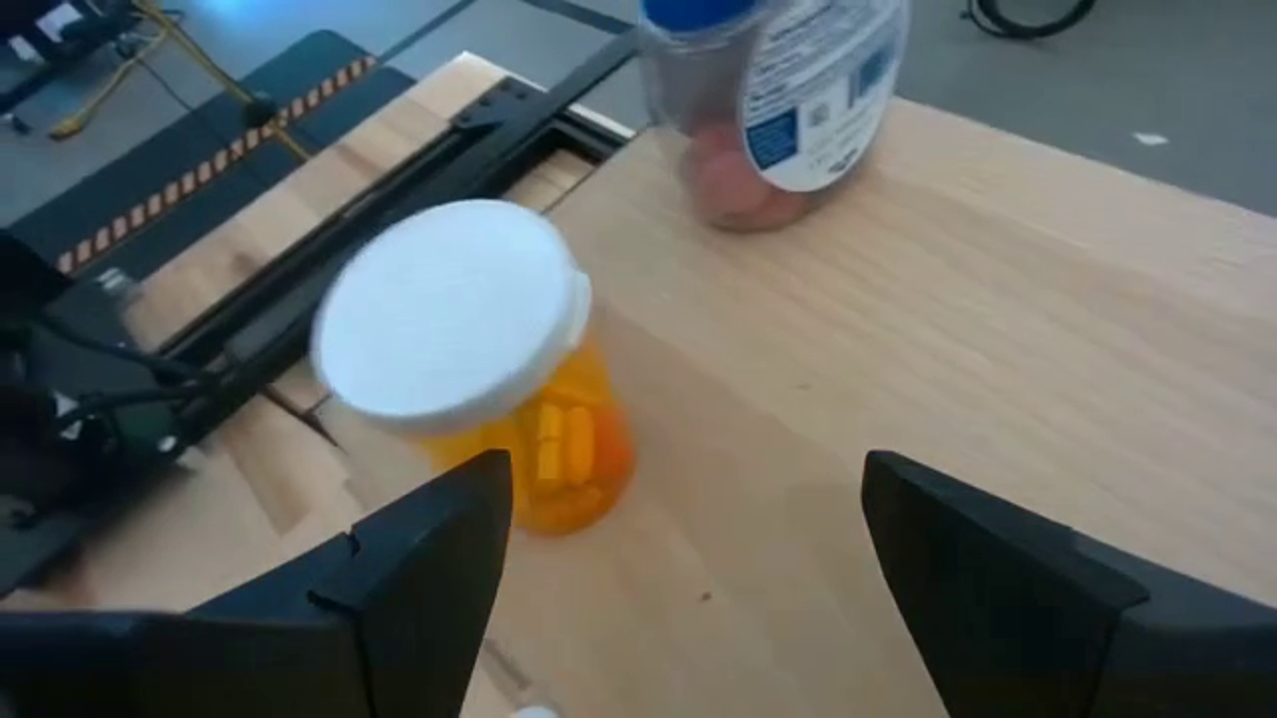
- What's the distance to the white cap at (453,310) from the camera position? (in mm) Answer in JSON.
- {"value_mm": 110}
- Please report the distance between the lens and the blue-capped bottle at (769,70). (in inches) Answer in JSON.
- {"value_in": 5.8}
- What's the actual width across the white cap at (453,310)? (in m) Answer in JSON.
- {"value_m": 0.045}
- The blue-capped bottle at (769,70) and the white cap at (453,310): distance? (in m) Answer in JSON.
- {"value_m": 0.092}
